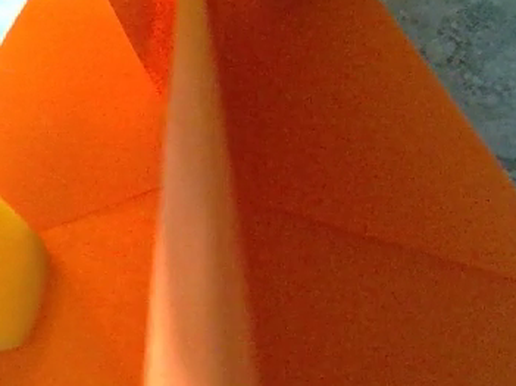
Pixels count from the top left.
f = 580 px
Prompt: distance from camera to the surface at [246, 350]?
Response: 7.5 cm.

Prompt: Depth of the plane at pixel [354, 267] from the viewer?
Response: 7.7 cm.

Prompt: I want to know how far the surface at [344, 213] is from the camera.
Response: 7.9 cm.

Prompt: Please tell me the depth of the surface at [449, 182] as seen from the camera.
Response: 7.9 cm.

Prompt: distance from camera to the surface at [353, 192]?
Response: 8.0 cm.

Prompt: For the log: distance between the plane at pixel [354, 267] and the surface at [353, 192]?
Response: 1.0 cm.

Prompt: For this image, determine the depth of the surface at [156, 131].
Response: 8.6 cm.

